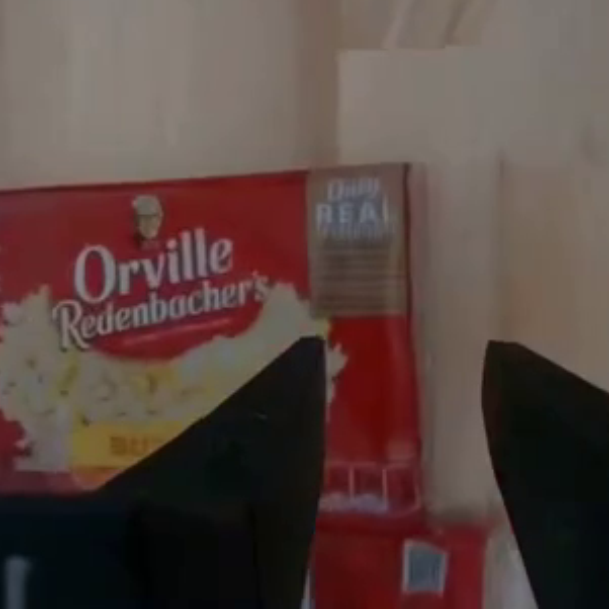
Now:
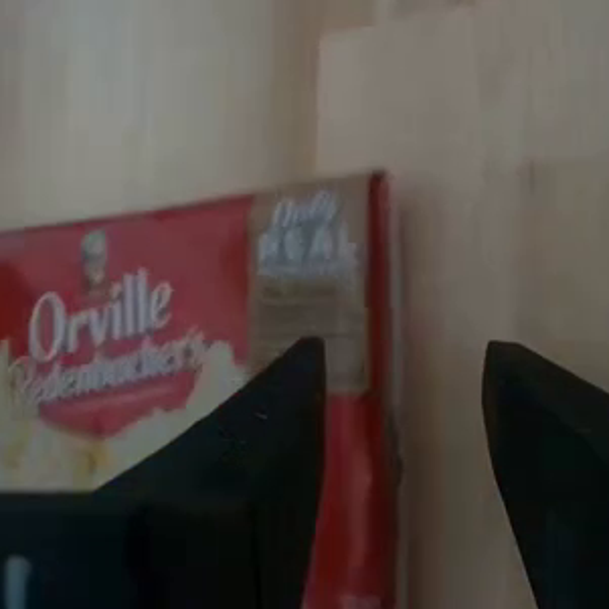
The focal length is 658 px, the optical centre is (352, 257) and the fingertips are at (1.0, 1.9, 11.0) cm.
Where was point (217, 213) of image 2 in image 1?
[276, 185]
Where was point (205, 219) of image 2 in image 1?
[264, 189]
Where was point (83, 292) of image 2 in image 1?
[135, 245]
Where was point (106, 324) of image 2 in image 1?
[162, 271]
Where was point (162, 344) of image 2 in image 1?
[224, 286]
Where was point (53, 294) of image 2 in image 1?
[99, 246]
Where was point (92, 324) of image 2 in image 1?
[146, 271]
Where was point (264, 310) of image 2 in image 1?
[323, 260]
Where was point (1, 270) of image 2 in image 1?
[29, 224]
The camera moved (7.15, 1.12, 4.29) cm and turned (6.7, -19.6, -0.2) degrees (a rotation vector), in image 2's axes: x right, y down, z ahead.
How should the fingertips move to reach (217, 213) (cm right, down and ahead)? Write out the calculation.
Same point in image 1: (276, 185)
Lens distortion: small
Without the rotation = (276, 185) rotated by (-6.7, 19.6, 0.2) degrees = (504, 262)
Disparity in x = 504 - 217 = 287 px
Pixels from centre = 504 - 352 = 152 px
Depth = (focal length · move right - pixels from centre · move ahead) / disparity = (658 · 7.15 - 152 · 4.29) / 287 = (4704.7 - 652.08) / 287 = 4052.62 / 287 = 14.1 cm
Right of the camera = (x - centre x) · depth / focal length = (217 - 352) · 14.1 / 658 = -2.9 cm
Down from the camera = (y - centre y) · depth / focal length = (213 - 257) · 14.1 / 658 = -0.9 cm
Offset = (right, down, depth) - fingertips = (-2.9, -0.9, 14.1) - (1.0, 1.9, 11.0) = (-3.9, -2.8, 3.1) cm
Between the fingers? no
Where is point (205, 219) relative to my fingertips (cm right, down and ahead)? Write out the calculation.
Same point in image 1: (264, 189)
Lens distortion: small
Without the rotation = (264, 189) rotated by (-6.7, 19.6, 0.2) degrees = (492, 267)
Disparity in x = 492 - 205 = 287 px
Pixels from centre = 492 - 352 = 140 px
Depth = (focal length · move right - pixels from centre · move ahead) / disparity = (658 · 7.15 - 140 · 4.29) / 287 = (4704.7 - 600.6) / 287 = 4104.1 / 287 = 14.3 cm
Right of the camera = (x - centre x) · depth / focal length = (205 - 352) · 14.3 / 658 = -3.2 cm
Down from the camera = (y - centre y) · depth / focal length = (219 - 257) · 14.3 / 658 = -0.8 cm
Offset = (right, down, depth) - fingertips = (-3.2, -0.8, 14.3) - (1.0, 1.9, 11.0) = (-4.2, -2.7, 3.3) cm
Between the fingers? no
